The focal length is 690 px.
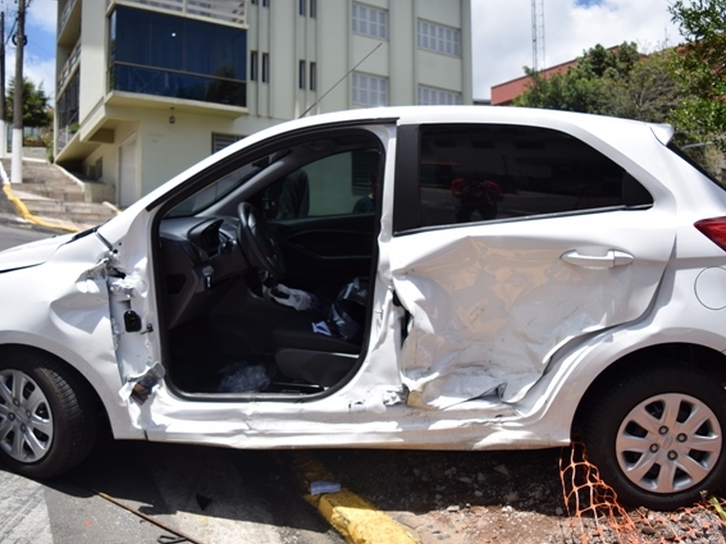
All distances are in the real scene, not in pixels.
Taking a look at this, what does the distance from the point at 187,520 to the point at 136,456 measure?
77 centimetres

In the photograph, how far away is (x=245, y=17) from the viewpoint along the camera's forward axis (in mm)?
23187

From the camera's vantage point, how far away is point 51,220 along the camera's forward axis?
59.5ft

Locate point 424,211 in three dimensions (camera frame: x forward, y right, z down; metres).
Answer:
(3.19, 0.29, -0.28)

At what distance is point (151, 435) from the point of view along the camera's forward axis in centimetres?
331

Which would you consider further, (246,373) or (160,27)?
(160,27)

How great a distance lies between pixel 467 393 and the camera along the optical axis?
3.14m

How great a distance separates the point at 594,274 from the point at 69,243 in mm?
2541

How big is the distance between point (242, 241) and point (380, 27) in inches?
1000

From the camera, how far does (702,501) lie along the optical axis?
3148 mm

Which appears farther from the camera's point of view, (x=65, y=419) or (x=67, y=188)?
(x=67, y=188)

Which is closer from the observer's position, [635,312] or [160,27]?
[635,312]

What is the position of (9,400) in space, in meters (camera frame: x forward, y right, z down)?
(3.46, -1.80, 0.65)

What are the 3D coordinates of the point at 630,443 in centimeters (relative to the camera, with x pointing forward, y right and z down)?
(307, 119, 77)

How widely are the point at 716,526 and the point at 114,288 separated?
295 centimetres

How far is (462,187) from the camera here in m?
3.19

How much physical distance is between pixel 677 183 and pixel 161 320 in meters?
2.51

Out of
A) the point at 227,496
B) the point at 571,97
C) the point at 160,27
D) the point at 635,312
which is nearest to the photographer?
the point at 635,312

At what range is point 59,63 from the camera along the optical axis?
108ft

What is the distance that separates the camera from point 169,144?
22.9 m

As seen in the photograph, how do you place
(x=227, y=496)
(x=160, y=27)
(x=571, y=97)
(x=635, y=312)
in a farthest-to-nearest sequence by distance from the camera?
(x=571, y=97), (x=160, y=27), (x=227, y=496), (x=635, y=312)

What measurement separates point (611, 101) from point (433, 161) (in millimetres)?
27973

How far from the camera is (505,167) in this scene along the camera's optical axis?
319 centimetres
